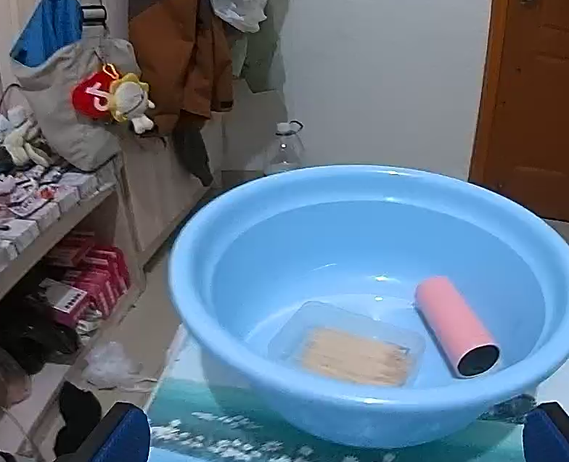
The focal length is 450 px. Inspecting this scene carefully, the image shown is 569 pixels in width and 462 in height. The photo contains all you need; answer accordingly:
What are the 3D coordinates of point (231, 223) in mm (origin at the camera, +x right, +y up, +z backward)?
(-38, 5, -318)

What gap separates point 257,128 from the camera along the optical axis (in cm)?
174.3

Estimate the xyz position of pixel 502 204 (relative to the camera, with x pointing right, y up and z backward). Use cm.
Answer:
(16.6, 2.3, -31.4)

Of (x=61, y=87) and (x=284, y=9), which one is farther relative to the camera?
(x=284, y=9)

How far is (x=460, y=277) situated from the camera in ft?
1.101

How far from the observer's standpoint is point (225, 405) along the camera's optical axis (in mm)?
273

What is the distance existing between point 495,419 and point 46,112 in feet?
3.359

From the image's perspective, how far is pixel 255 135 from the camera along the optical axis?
176.3cm

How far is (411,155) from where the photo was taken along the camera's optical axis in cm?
164.9

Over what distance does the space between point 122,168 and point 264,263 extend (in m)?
0.883

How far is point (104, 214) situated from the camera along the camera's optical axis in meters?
1.132

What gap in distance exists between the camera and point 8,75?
1.048 metres

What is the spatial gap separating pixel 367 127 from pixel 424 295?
139.5 cm

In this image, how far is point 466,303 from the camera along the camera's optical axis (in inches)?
12.12

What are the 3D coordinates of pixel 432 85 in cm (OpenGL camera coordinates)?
(52.0, 53.5, -149.3)

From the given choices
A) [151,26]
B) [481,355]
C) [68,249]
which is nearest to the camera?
[481,355]

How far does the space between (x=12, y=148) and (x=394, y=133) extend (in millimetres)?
1286

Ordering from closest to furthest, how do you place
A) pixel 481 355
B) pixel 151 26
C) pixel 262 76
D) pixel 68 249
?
pixel 481 355
pixel 151 26
pixel 68 249
pixel 262 76

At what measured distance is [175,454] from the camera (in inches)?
9.39

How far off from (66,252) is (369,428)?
43.44 inches

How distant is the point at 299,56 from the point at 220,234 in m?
1.418

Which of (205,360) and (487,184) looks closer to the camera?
(205,360)
